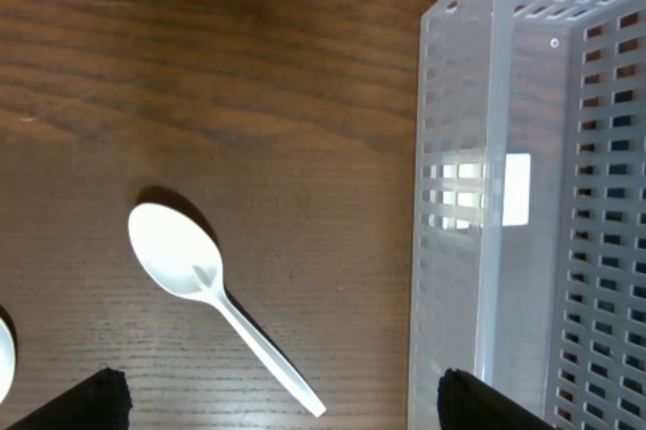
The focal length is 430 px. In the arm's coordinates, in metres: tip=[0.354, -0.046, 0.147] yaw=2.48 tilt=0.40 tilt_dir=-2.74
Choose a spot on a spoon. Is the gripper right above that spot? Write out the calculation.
Spoon: at (199, 288)
Where the gripper would land: (222, 270)
Error right in the picture: about -0.013 m
Error up in the picture: about -0.010 m
Picture right, in the arm's axes = (cos(yaw), sin(yaw)) = (cos(2.48), sin(2.48)) = (-0.789, 0.614)
Picture up, in the arm's axes = (-sin(yaw), cos(yaw)) = (-0.614, -0.789)
Move = error right * picture right + error up * picture up = -0.013 * (-0.789, 0.614) + (-0.010) * (-0.614, -0.789) = (0.016, 0.000) m
New position = tip + move = (0.354, -0.046) + (0.016, 0.000) = (0.370, -0.046) m
Distance to move = sqrt(0.016^2 + 0.000^2) = 0.016 m
Lined up (within 0.02 m)? 0.016 < 0.02, so yes
